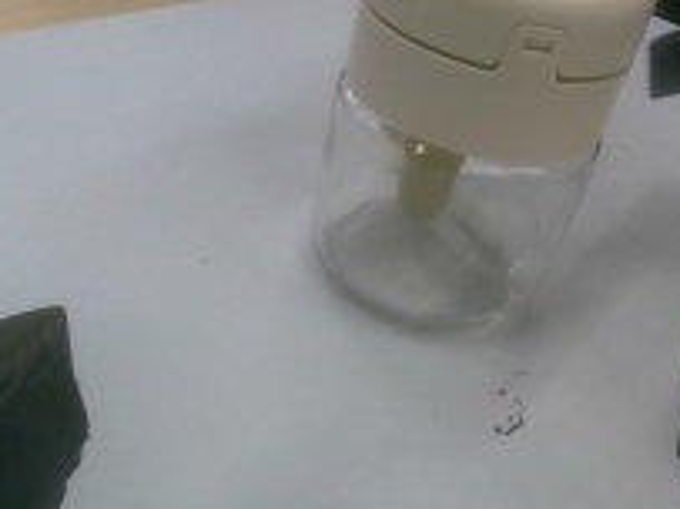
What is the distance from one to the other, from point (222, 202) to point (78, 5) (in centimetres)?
24.6

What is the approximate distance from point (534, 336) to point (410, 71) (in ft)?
0.361

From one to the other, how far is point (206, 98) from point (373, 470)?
20.9 cm

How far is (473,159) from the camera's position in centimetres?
20.3

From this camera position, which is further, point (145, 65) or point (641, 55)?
point (641, 55)

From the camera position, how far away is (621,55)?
195mm

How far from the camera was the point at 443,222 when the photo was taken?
0.720 feet

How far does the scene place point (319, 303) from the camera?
0.819ft

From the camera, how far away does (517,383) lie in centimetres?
23.8

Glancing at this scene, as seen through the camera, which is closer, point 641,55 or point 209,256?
point 209,256

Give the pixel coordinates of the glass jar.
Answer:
(430, 222)

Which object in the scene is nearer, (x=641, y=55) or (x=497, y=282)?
(x=497, y=282)

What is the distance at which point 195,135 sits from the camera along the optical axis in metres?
0.317

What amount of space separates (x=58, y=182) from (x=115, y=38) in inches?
5.24

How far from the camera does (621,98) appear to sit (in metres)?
0.434

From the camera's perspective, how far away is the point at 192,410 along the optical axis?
204mm

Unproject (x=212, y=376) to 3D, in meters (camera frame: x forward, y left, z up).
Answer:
(0.215, 0.038, -0.037)

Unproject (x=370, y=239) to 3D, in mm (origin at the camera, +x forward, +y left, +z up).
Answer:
(232, -9, 4)
